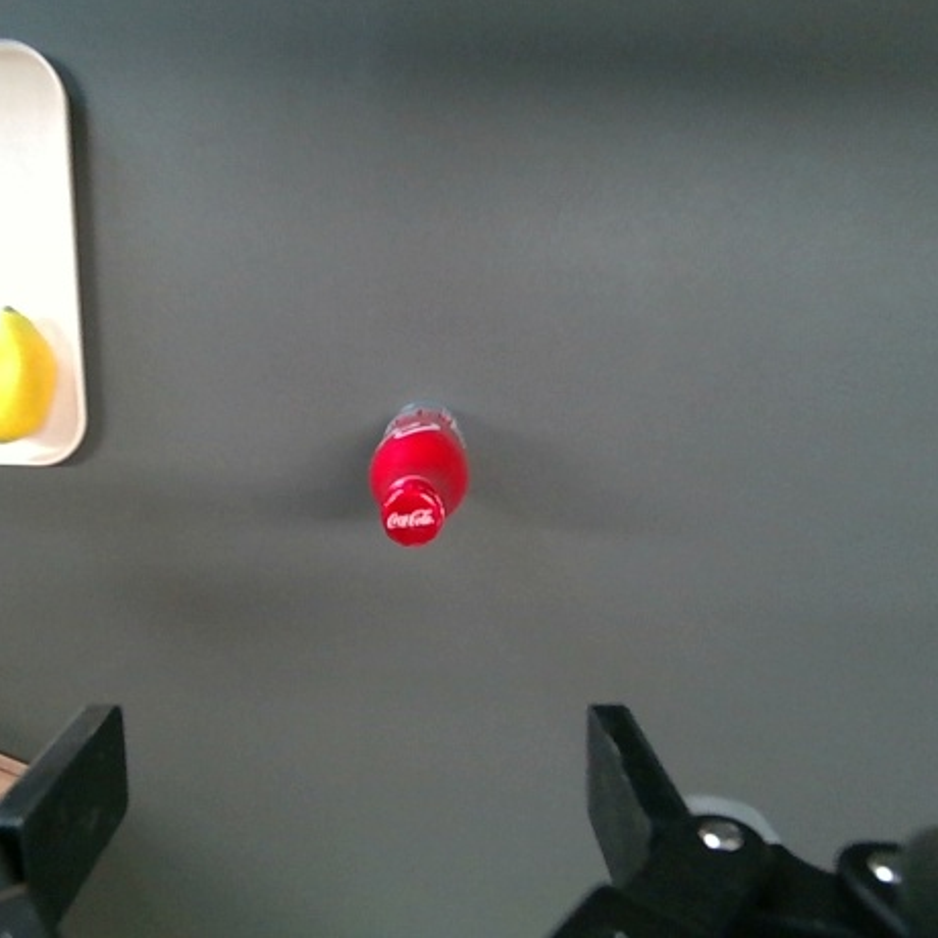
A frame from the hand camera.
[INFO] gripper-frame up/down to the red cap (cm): up by 0.5
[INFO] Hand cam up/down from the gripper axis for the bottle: up
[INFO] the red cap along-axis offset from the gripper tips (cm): 18.3
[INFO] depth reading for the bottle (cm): 36.4
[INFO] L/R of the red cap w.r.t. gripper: right
